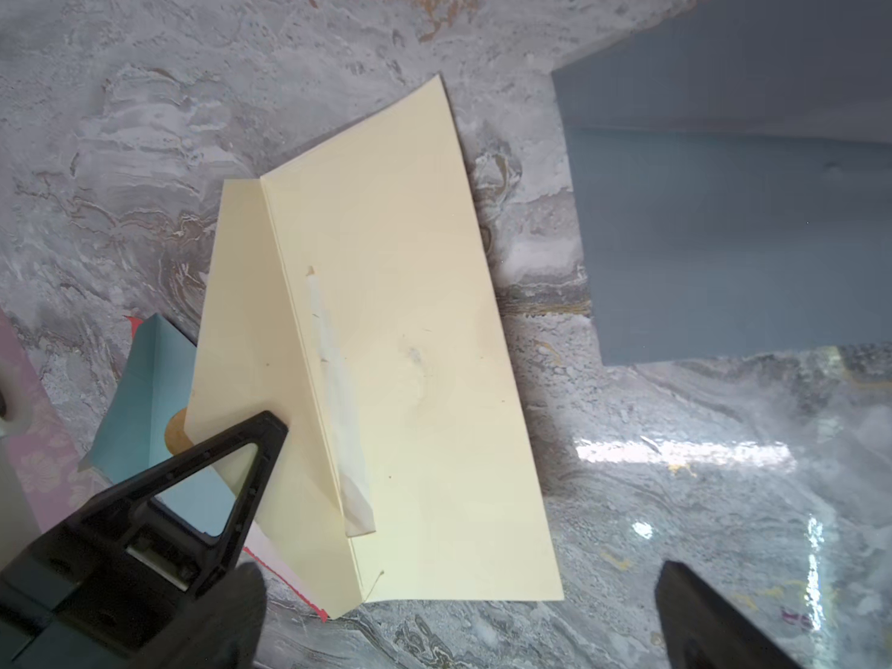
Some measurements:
Question: The paper located at (361,215) - right of the hand or not?
Answer: Nope.

Question: vertical distance from gripper axis to the paper located at (361,215) (end-effector frame), in m?
Answer: Up 0.055 m.

Question: tcp to the paper located at (361,215) along the approach axis, how far
Report lengths in m.
Answer: 0.150 m.

